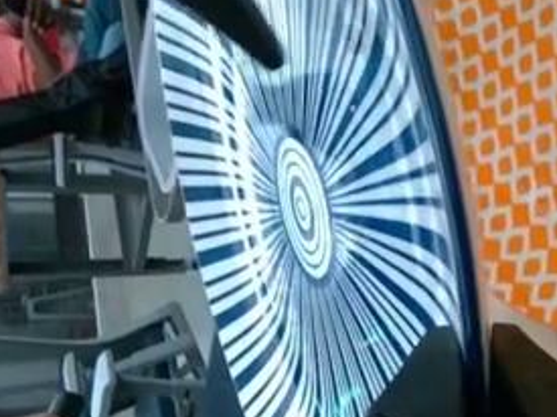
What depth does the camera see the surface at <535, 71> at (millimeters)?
About 281 millimeters

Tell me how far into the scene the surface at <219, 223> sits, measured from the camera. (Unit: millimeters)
About 209 millimeters

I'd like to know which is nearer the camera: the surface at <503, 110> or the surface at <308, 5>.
The surface at <308, 5>

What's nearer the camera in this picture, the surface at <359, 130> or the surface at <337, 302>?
The surface at <359, 130>

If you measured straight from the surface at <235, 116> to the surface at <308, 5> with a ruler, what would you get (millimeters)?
About 53 millimeters

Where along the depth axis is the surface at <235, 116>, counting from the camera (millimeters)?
About 187 millimeters

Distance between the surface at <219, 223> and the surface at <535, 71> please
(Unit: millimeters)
About 163 millimeters

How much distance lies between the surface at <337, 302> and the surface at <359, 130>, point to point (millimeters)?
About 44 millimeters

